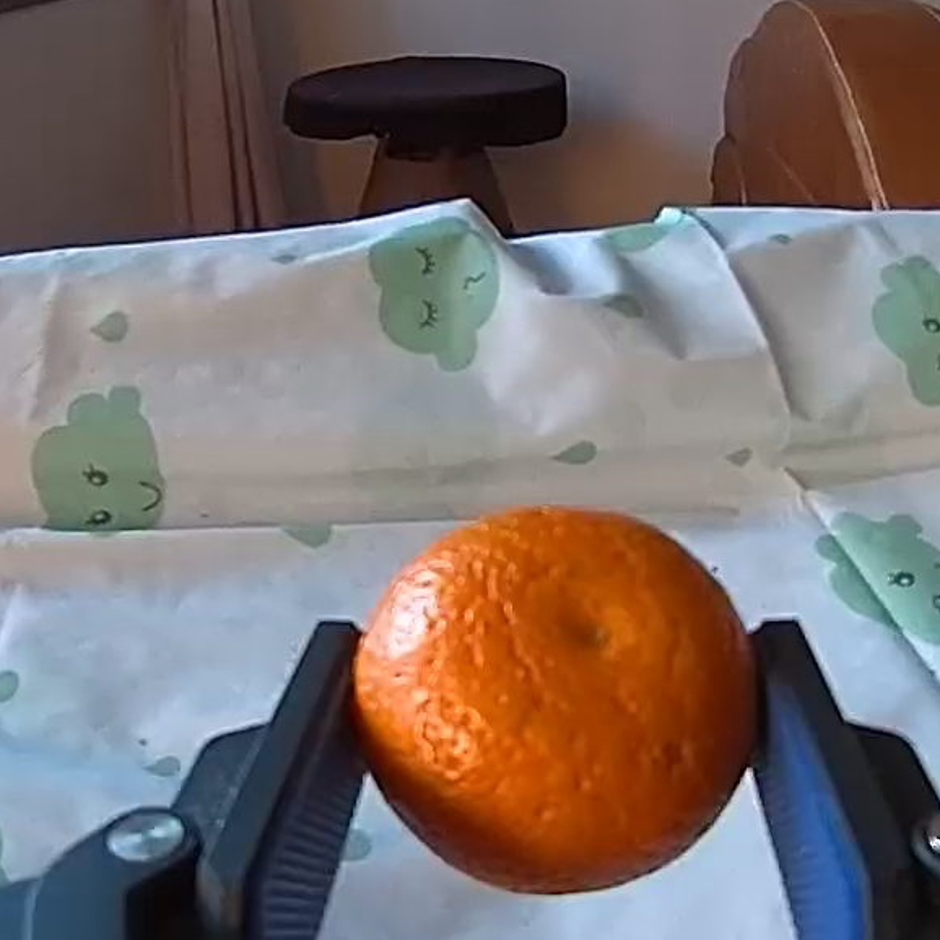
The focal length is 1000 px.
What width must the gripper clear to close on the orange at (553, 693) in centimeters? 4.3 centimeters
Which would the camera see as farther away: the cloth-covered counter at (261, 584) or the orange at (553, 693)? the cloth-covered counter
